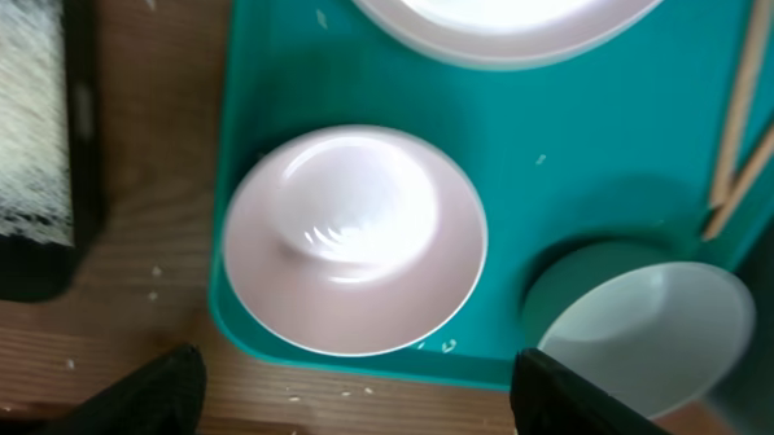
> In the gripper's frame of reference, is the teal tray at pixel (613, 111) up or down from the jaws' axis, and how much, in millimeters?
It's 25 millimeters up.
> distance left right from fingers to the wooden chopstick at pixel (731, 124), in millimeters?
Probably 199 millimeters to the right.
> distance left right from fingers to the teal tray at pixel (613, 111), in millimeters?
Probably 134 millimeters to the right.
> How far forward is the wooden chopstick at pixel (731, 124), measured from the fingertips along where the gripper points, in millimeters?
I'd say 151 millimeters.
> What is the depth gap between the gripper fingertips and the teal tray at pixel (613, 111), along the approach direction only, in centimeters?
Roughly 15.2 centimeters.
